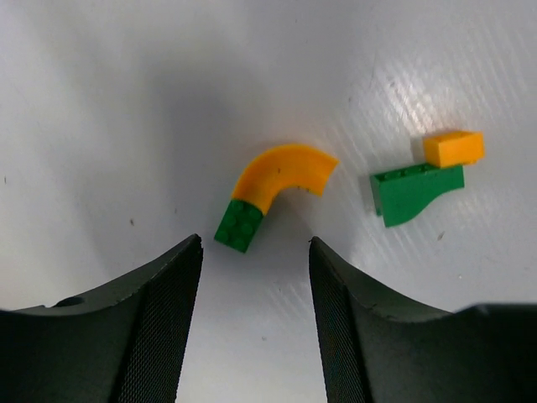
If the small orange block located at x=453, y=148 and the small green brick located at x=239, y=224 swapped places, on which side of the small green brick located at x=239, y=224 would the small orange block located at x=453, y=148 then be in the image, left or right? Left
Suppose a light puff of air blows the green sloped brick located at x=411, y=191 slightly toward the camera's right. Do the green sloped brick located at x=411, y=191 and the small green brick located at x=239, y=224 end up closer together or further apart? Further apart
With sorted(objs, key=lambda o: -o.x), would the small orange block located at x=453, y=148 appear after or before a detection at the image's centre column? Before
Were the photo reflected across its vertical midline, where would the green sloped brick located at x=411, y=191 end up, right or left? Left
